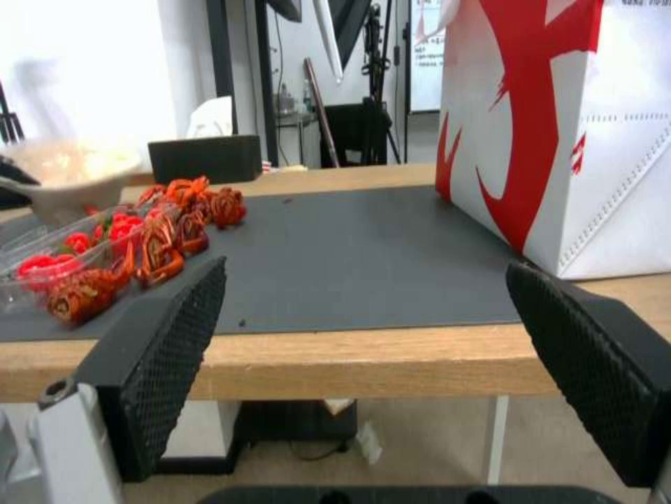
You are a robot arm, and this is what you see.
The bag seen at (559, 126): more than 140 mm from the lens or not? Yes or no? yes
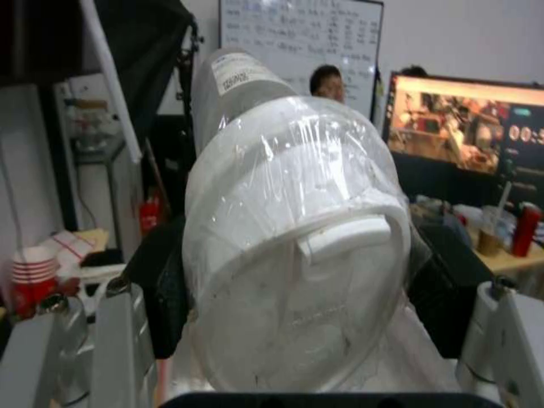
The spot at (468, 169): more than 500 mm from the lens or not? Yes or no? yes
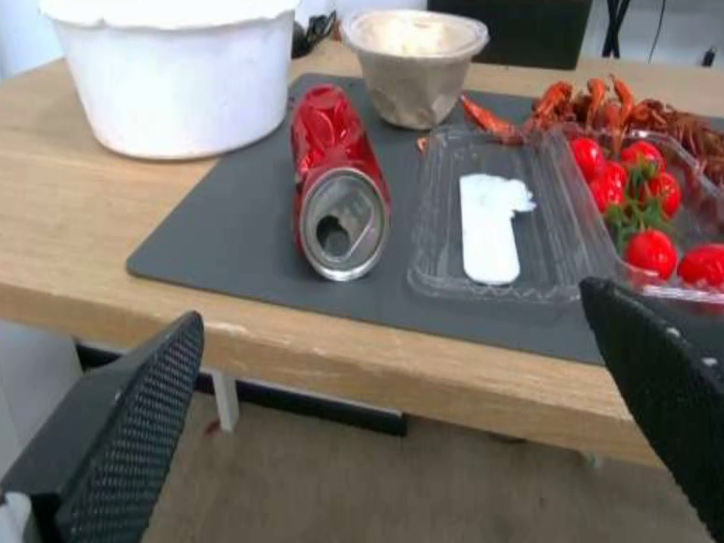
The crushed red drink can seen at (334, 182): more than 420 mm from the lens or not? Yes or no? no
